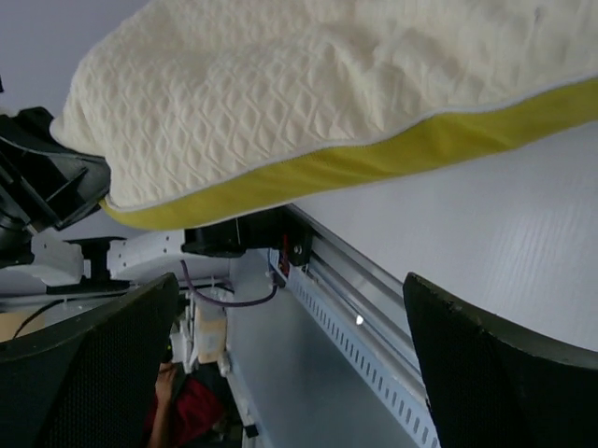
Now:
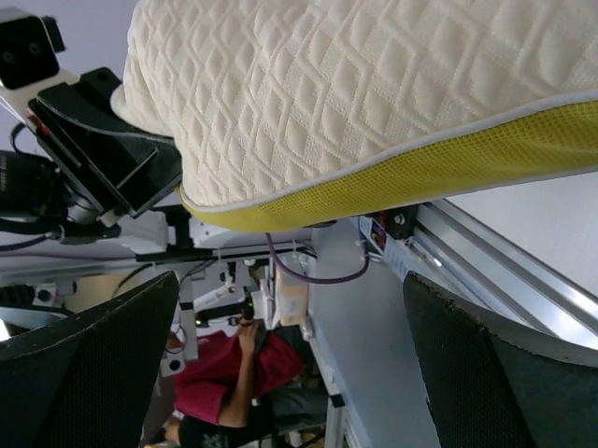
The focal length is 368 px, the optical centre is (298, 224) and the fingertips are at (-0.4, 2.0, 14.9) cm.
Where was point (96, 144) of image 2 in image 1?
[30, 165]
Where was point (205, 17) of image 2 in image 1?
[136, 76]
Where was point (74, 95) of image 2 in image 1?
[12, 125]
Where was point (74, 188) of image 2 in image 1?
[1, 205]
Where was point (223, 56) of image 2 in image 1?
[148, 103]
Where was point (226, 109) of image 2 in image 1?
[148, 137]
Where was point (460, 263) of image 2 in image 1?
[344, 285]
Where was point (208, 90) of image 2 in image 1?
[136, 124]
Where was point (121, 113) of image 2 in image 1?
[58, 137]
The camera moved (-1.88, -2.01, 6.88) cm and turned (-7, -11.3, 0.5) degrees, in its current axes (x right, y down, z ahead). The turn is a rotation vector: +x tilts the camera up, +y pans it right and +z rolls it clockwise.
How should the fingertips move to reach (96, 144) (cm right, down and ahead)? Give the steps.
In image 1: (30, 165)
Lens distortion: too large to triangulate
Depth ≈ 25.5 cm
Right of the camera = (x − centre x) × depth ÷ focal length = (96 − 298) × 25.5 ÷ 368 = -14.0 cm
Down from the camera = (y − centre y) × depth ÷ focal length = (144 − 224) × 25.5 ÷ 368 = -5.5 cm
Offset = (right, down, depth) − fingertips = (-14.0, -5.5, 25.5) − (-0.4, 2.0, 14.9) = (-13.6, -7.5, 10.6) cm
Between the fingers? no
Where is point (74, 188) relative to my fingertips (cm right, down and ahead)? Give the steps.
In image 1: (1, 205)
Lens distortion: too large to triangulate
Depth ≈ 30.5 cm
Right of the camera ≈ -18.8 cm
Down from the camera ≈ -3.0 cm
Offset = (right, down, depth) − fingertips = (-18.8, -3.0, 30.5) − (-0.4, 2.0, 14.9) = (-18.4, -5.0, 15.6) cm
Between the fingers? no
